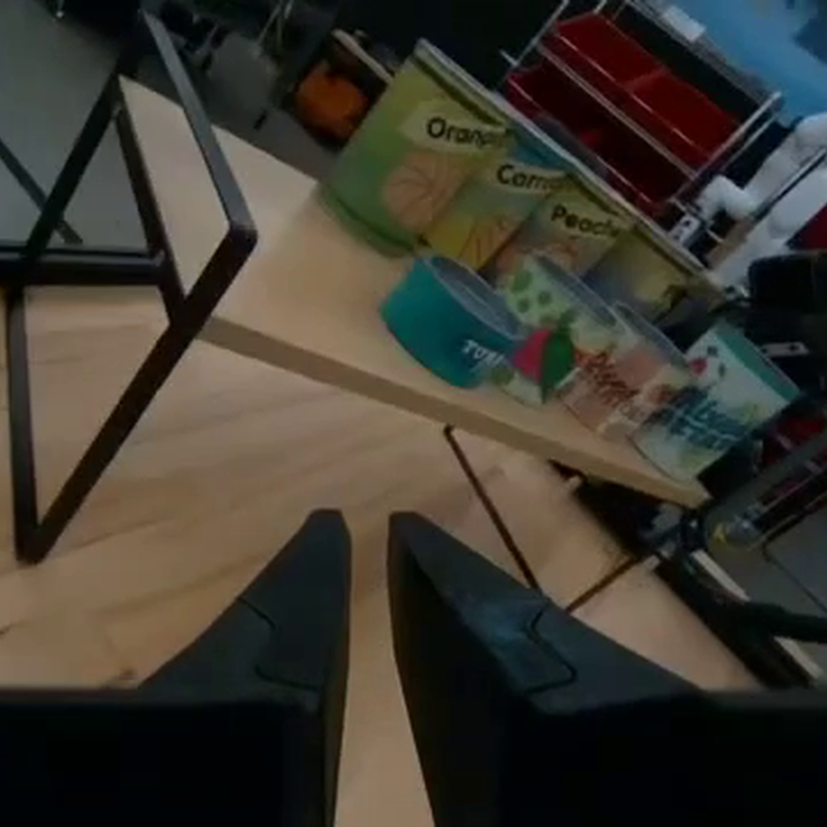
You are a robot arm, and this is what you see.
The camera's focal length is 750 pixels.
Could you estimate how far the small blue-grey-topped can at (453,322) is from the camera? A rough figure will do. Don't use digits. thirty-three centimetres
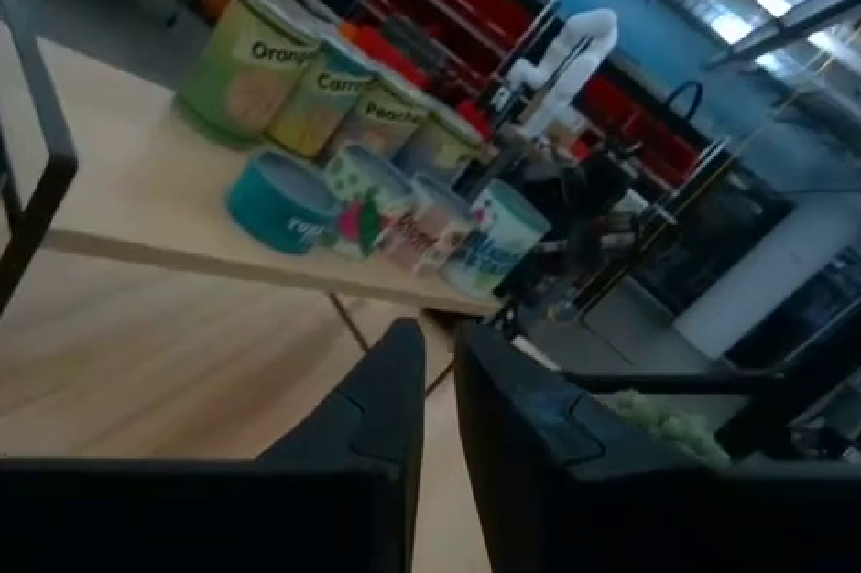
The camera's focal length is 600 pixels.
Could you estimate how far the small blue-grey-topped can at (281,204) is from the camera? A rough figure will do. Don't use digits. thirty-four centimetres
